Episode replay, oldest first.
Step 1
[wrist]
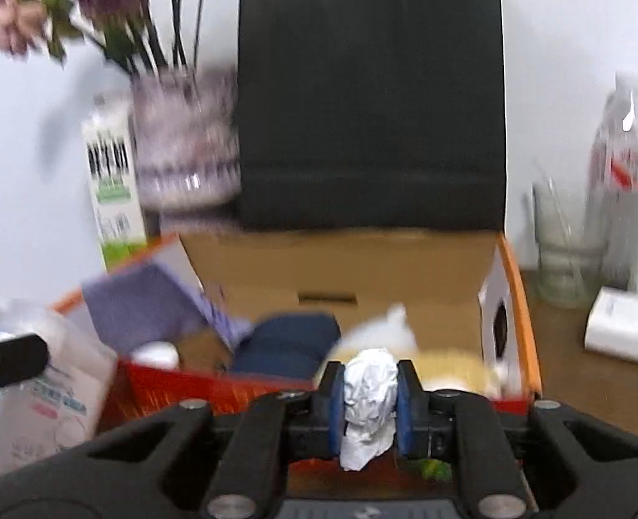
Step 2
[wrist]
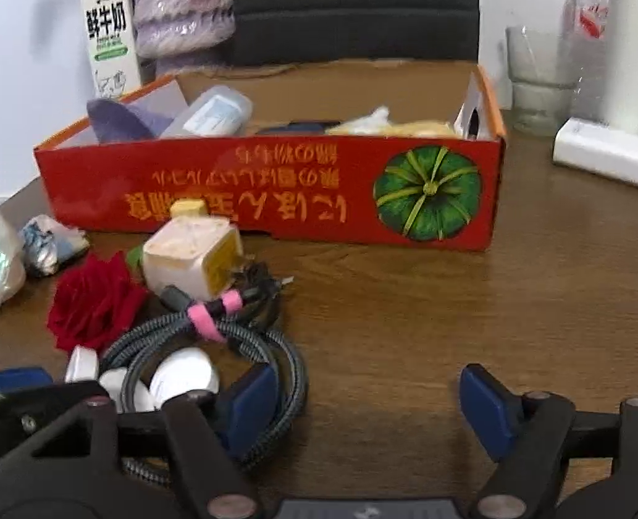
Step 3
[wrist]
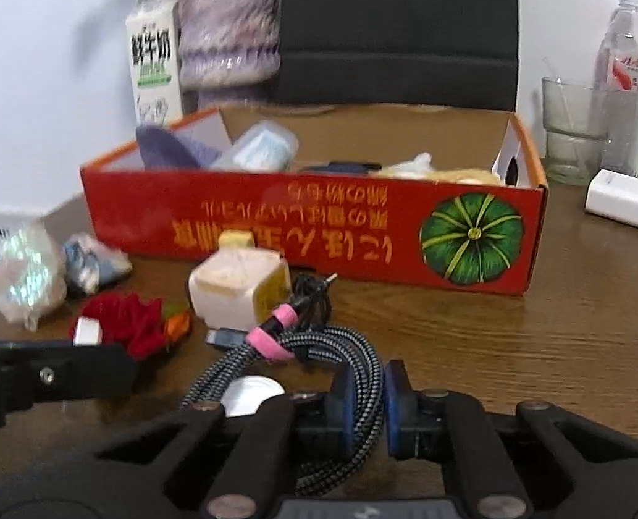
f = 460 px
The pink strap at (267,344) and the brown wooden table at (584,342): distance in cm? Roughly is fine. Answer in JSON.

{"estimate_cm": 17}

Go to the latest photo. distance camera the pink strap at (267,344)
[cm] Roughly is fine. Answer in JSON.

{"estimate_cm": 18}

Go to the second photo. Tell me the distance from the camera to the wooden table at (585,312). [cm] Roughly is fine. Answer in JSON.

{"estimate_cm": 21}

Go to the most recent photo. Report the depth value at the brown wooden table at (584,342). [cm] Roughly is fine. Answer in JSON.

{"estimate_cm": 22}

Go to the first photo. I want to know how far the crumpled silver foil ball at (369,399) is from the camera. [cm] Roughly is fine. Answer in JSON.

{"estimate_cm": 12}

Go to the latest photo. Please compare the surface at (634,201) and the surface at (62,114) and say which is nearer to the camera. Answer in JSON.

{"estimate": "surface at (634,201)"}

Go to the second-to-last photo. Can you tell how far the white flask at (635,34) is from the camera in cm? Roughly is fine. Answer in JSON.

{"estimate_cm": 31}

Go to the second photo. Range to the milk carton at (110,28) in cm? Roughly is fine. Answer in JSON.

{"estimate_cm": 49}

